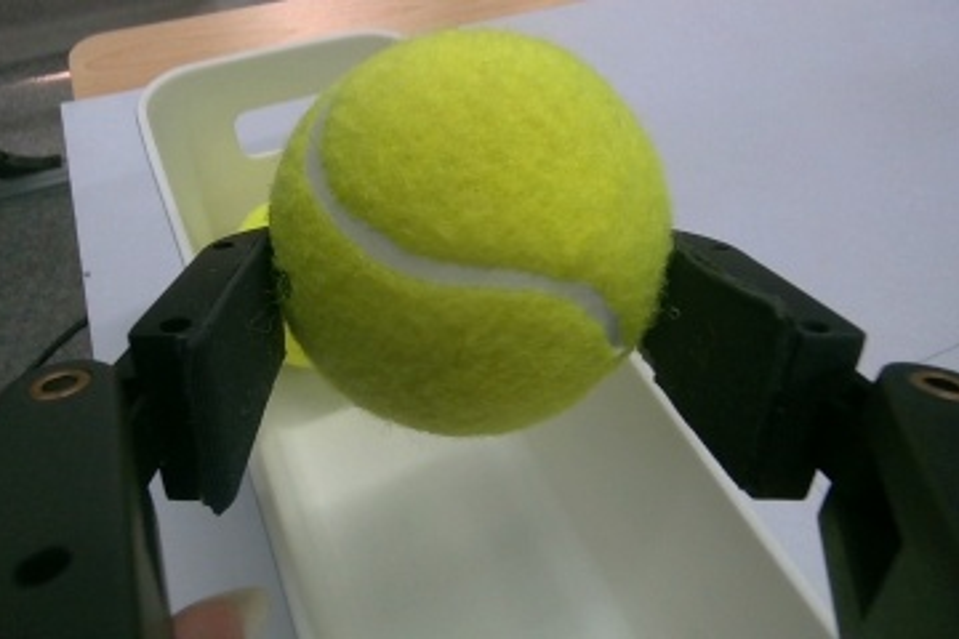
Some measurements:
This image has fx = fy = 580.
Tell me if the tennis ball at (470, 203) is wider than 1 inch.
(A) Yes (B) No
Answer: (A) Yes
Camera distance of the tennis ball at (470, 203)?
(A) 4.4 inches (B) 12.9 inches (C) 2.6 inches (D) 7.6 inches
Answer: (C) 2.6 inches
